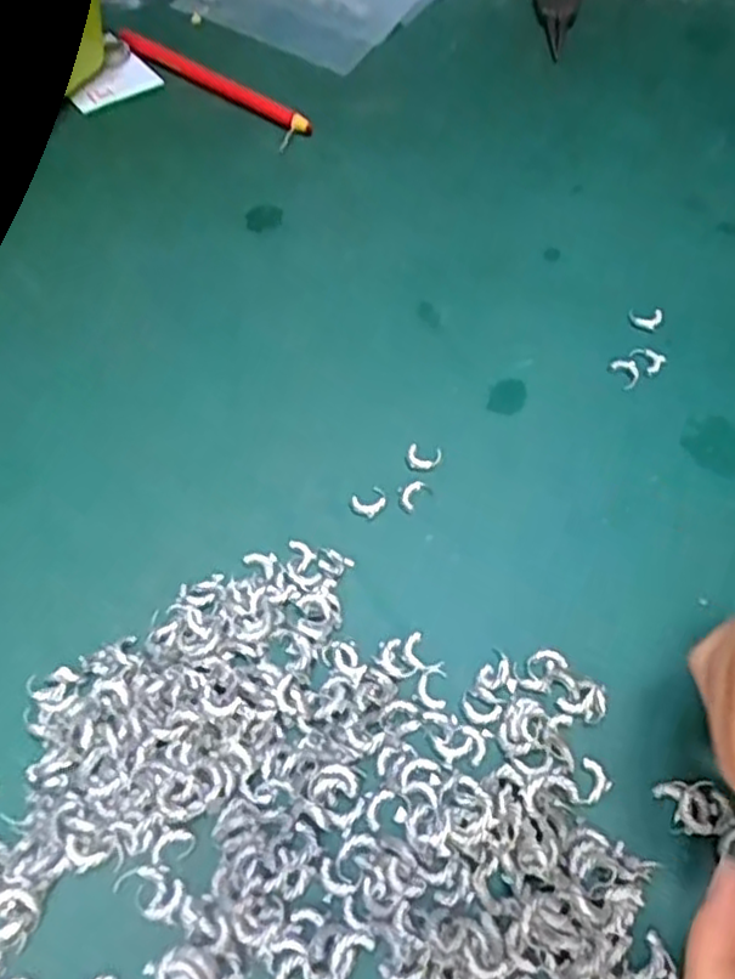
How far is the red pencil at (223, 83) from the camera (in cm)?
50.2
